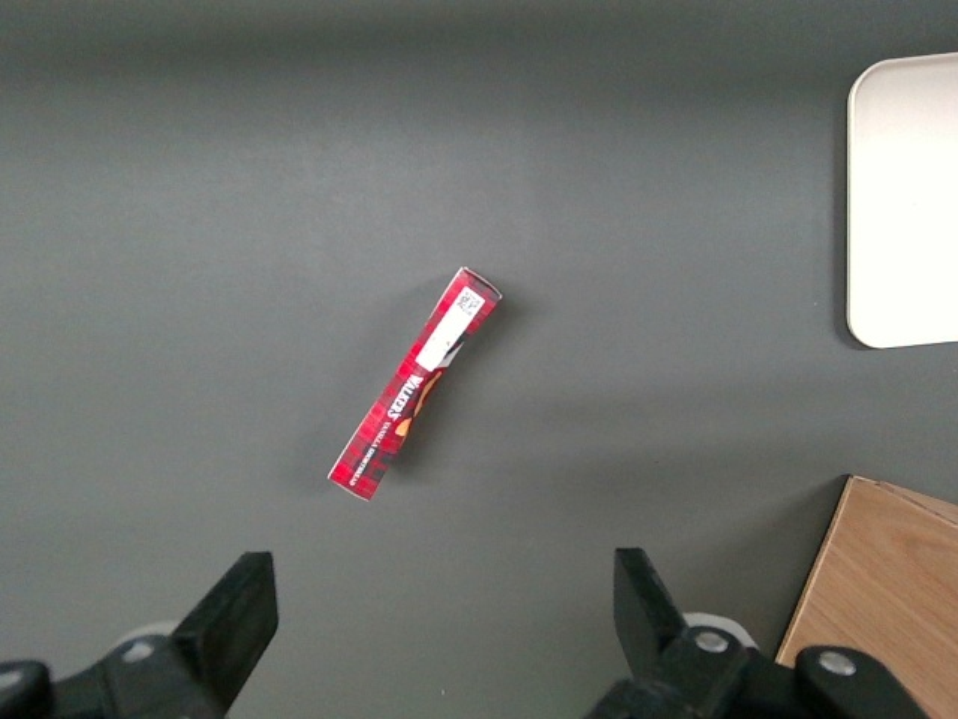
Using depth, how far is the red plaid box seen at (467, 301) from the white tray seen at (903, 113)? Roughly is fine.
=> 442 mm
